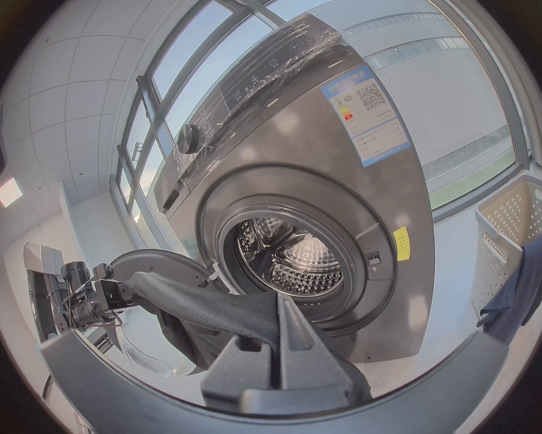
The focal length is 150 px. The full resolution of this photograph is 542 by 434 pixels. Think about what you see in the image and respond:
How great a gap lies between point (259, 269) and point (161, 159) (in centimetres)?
188.8

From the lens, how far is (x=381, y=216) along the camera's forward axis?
0.554ft

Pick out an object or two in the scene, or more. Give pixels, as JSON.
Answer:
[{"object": "dark blue garment", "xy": [517, 289]}]

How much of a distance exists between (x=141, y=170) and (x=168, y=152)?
1255mm

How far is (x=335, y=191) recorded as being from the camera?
0.188 metres

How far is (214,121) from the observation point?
8.21 inches

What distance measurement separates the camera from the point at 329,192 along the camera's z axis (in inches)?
7.59

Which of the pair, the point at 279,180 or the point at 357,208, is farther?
the point at 279,180

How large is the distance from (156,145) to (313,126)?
217.0cm

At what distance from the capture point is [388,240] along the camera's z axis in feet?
0.576

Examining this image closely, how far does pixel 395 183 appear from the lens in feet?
0.478

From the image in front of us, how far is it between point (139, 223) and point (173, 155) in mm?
3623

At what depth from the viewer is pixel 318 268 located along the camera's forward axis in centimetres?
56.9

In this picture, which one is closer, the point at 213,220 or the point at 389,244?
the point at 389,244

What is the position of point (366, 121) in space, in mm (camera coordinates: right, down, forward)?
(110, -110, 135)

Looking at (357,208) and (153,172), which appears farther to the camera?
(153,172)

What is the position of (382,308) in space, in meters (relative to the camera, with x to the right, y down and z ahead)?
(0.216, 0.179, 0.214)

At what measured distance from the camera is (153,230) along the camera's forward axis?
222.4cm
